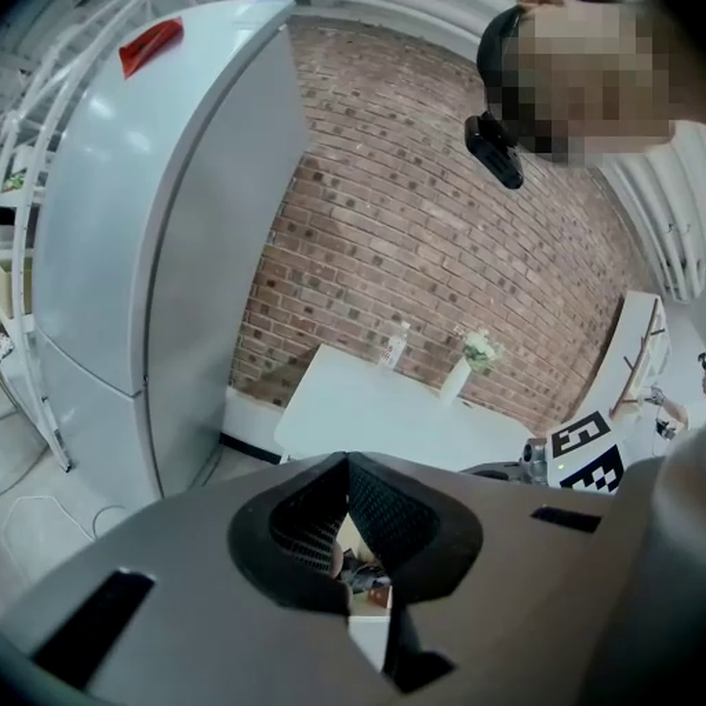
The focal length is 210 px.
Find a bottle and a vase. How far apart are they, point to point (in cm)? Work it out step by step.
Bottle: pixel (397, 342), depth ~ 75.1 cm
Vase: pixel (458, 375), depth ~ 76.0 cm
Offset across the image ~ 28.5 cm
Depth offset = 76.0 - 75.1 = 0.9 cm
Total distance = sqrt(offset across the image**2 + depth offset**2) = sqrt(28.5**2 + 0.9**2) = 28.5 cm
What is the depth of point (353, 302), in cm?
83.1
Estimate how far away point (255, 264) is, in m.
0.71
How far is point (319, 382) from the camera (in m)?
0.56
